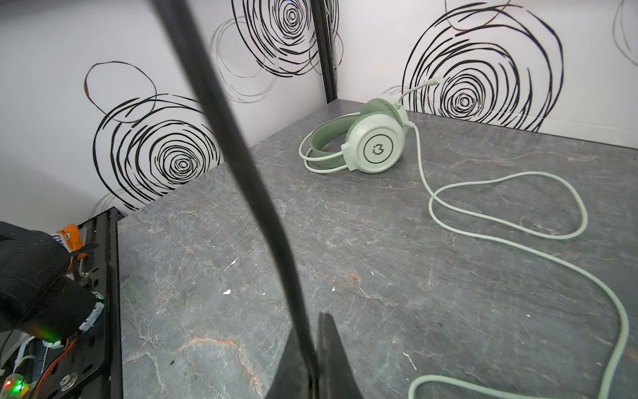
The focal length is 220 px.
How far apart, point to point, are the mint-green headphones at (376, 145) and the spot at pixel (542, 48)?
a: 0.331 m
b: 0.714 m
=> a
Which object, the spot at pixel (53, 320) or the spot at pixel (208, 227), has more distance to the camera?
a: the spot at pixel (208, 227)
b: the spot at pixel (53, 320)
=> a
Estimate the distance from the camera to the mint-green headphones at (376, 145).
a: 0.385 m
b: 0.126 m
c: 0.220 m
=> a
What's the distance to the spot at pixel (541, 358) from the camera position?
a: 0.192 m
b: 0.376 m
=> a
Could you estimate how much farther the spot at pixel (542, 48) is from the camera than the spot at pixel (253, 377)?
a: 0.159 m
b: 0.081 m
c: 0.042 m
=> a
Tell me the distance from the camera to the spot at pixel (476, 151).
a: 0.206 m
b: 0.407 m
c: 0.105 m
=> b
